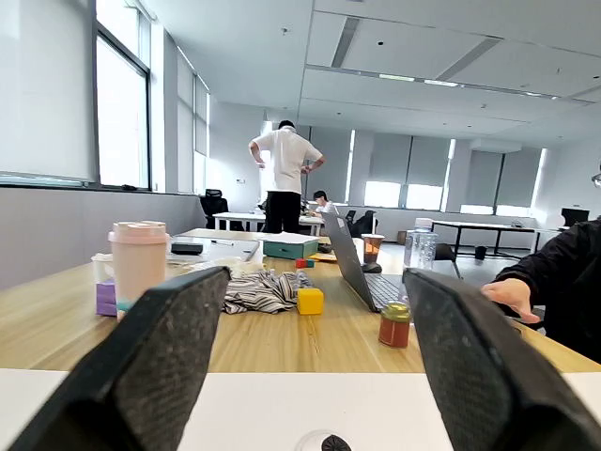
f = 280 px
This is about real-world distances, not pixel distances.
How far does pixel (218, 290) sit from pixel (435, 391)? 69 millimetres
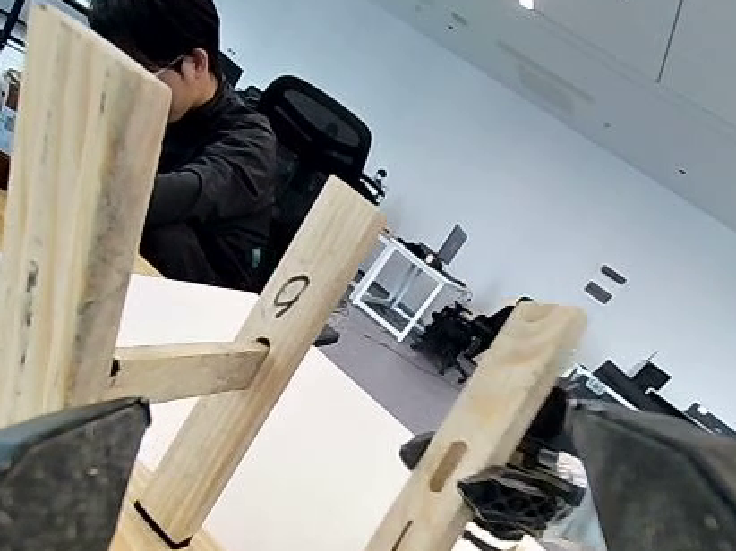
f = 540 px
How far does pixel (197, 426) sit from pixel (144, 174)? 171 millimetres
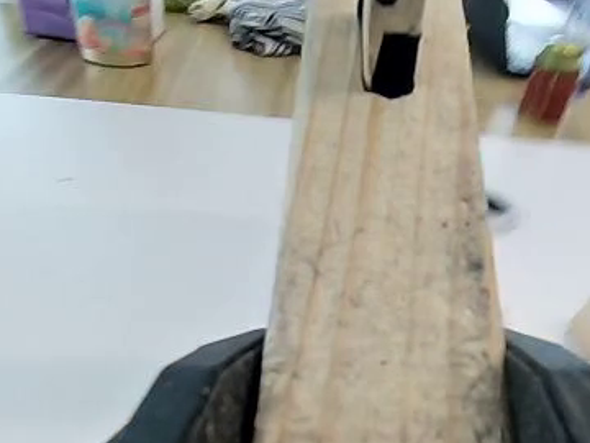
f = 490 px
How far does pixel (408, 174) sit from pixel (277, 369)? 50 millimetres
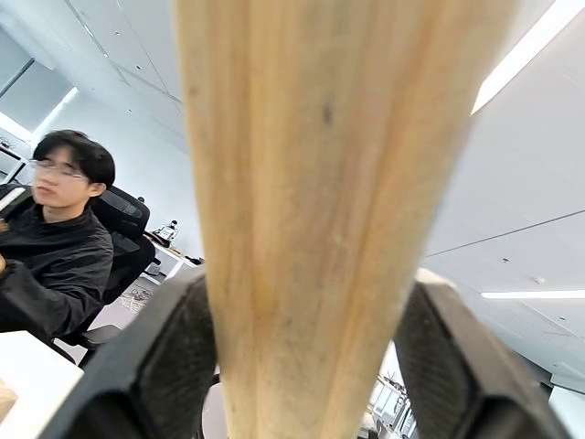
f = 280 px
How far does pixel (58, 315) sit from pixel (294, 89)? 1038 millimetres
